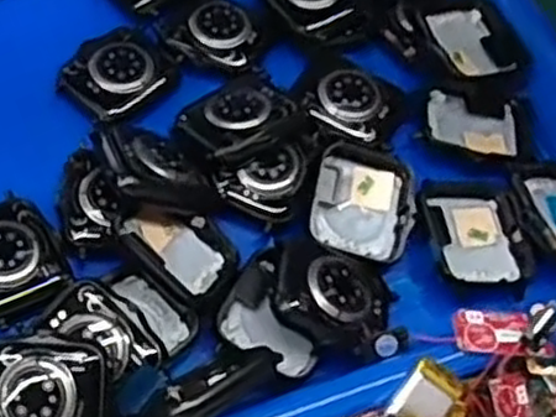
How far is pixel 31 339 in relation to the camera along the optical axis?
25.1 centimetres

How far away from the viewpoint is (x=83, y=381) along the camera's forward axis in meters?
0.248

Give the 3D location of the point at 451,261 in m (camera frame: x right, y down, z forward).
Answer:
(0.062, 0.020, 0.325)

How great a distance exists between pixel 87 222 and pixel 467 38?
17.9 centimetres

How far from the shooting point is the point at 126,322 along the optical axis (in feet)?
0.869

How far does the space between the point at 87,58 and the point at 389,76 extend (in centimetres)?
12.4

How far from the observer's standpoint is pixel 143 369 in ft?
0.860

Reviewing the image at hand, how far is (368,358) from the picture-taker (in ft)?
0.910

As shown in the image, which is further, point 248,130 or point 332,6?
point 332,6

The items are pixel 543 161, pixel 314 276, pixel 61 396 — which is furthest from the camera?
pixel 543 161

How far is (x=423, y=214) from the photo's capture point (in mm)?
320

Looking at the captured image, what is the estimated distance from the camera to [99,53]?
1.078ft

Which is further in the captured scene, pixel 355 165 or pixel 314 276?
pixel 355 165

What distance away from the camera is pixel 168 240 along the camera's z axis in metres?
0.294

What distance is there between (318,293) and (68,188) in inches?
3.70

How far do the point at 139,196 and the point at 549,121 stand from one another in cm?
17.0

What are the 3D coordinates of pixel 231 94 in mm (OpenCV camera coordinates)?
(-18, -43, 325)

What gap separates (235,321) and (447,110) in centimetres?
13.2

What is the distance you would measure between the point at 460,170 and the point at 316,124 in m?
0.056

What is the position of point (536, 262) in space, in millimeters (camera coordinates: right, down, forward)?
(90, 20, 322)

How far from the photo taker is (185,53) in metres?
0.343

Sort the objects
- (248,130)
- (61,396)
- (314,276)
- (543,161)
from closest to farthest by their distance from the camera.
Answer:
(61,396), (314,276), (248,130), (543,161)

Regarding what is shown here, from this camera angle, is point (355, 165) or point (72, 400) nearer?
point (72, 400)
